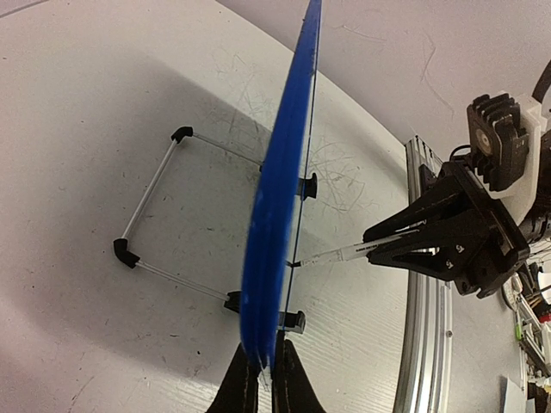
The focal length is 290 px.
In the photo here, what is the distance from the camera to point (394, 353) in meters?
0.30

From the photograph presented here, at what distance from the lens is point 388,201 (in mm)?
465

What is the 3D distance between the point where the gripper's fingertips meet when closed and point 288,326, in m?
0.15

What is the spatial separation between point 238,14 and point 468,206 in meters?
0.64

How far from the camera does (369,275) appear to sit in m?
0.35

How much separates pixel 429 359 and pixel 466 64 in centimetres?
56.9

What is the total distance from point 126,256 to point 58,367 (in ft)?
0.33

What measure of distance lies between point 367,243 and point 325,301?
0.12m

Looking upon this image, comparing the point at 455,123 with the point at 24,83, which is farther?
the point at 455,123

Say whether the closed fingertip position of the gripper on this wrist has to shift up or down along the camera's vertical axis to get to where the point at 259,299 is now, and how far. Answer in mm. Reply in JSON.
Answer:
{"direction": "up", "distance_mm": 32}

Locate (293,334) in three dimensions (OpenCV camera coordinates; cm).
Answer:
(2.3, 12.3, 25.1)

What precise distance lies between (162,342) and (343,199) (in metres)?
0.30

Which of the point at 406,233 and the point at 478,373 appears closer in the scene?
the point at 406,233

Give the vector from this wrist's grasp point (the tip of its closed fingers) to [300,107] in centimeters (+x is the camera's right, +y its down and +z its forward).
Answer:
(0.7, -7.2, -3.2)

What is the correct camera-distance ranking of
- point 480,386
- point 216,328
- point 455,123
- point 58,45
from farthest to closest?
point 455,123 → point 480,386 → point 58,45 → point 216,328

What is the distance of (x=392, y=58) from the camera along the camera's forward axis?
0.54 m

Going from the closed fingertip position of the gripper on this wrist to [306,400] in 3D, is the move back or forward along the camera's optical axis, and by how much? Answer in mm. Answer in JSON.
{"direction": "back", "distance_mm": 34}

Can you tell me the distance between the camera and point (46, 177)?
20.2cm

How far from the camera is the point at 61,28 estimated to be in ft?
0.94

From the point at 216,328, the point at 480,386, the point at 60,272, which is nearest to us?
the point at 60,272

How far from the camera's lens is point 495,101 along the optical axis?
11.7 cm

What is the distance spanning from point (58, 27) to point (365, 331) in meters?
0.56

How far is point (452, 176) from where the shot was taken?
187 mm

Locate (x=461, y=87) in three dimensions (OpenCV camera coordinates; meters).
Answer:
(0.427, -0.251, 0.516)

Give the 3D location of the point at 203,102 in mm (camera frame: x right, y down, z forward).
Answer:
(-82, -124, 351)

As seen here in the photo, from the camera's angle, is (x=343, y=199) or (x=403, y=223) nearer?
(x=403, y=223)

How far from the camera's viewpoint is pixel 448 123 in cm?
58.3
